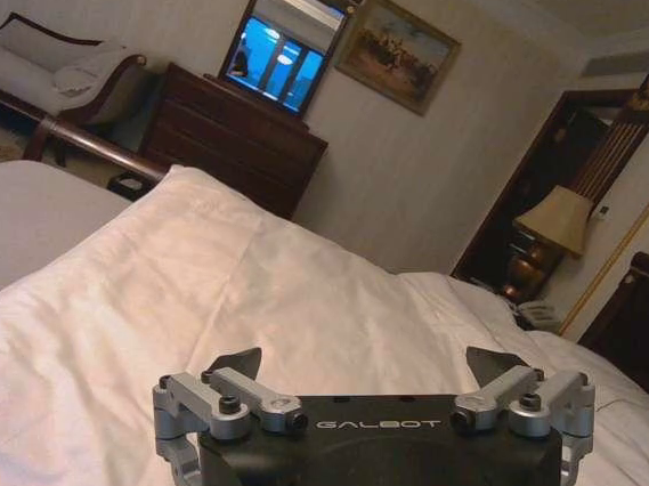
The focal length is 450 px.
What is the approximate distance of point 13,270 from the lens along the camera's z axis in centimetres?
100.6

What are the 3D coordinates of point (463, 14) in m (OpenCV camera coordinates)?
(1.067, -1.752, 3.426)

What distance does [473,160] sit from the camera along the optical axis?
376.8 cm

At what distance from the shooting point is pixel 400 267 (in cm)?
400.5

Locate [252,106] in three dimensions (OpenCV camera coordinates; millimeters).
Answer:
(-480, -915, 3060)

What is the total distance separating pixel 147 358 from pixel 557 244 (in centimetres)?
240.1

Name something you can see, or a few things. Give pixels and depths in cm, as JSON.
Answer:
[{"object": "dresser", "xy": [228, 145], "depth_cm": 312.2}]

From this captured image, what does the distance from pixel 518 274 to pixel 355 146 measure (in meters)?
1.683

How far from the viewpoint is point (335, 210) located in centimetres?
382.9

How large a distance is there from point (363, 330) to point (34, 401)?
0.767 metres

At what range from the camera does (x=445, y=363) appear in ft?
4.012

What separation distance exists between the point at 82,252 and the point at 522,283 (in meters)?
2.445

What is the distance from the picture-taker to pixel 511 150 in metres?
3.758

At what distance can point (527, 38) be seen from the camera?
11.488ft

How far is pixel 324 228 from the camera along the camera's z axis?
12.690 ft

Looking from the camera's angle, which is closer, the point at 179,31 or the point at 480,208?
the point at 179,31

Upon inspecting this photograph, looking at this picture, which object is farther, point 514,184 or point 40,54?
point 514,184

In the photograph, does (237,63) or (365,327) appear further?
(237,63)
